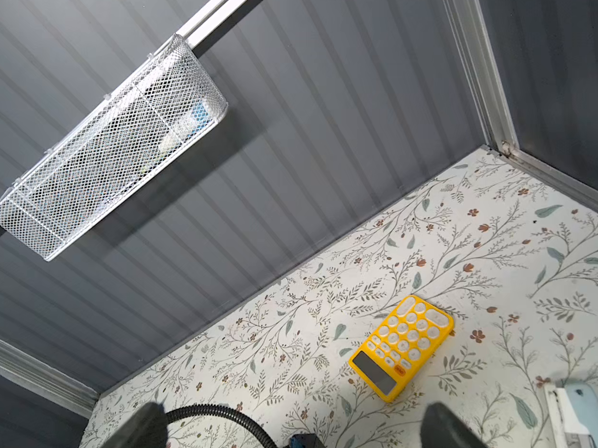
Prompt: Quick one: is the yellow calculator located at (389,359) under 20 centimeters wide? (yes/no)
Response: Yes

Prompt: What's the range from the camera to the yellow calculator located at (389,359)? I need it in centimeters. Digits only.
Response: 44.2

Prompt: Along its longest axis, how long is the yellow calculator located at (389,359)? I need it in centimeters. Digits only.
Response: 13.9

